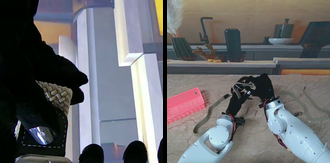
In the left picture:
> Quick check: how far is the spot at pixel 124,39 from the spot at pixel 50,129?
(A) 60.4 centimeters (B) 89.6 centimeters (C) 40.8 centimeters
C
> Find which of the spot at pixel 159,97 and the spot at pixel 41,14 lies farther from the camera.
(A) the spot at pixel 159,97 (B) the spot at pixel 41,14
B
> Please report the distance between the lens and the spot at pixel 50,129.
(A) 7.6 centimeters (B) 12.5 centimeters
B
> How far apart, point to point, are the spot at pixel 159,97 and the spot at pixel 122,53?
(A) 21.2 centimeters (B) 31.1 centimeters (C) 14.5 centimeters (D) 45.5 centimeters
C
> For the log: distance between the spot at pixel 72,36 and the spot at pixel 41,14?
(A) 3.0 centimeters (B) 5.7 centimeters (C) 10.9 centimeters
C
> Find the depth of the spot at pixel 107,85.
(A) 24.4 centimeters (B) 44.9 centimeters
B
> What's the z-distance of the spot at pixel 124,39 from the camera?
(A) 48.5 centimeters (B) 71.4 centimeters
A
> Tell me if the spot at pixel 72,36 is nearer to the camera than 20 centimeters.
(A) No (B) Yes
A
